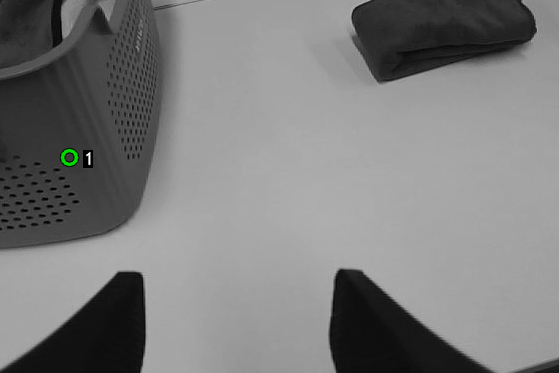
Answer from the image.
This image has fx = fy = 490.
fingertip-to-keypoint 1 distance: 27.9cm
